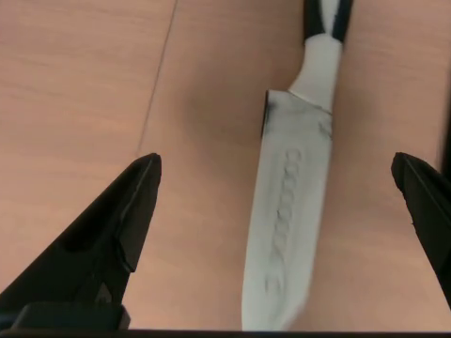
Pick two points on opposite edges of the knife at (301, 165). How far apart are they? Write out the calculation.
Real size ≈ 4.7 cm
Edge pixels: (259, 159), (327, 169)
Apparent size = √((327 − 259)² + (169 − 159)²) = 69 px
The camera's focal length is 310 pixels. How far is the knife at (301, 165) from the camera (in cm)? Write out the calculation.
Distance from the camera = focal length × real size ÷ apparent size = 310 × 4.7 ÷ 69 = 21.1 cm
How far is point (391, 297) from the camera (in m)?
0.216
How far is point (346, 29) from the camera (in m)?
0.221
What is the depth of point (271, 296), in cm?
20.5
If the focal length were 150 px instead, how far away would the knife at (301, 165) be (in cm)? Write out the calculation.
Distance from the camera = focal length × real size ÷ apparent size = 150 × 4.7 ÷ 69 = 10.2 cm
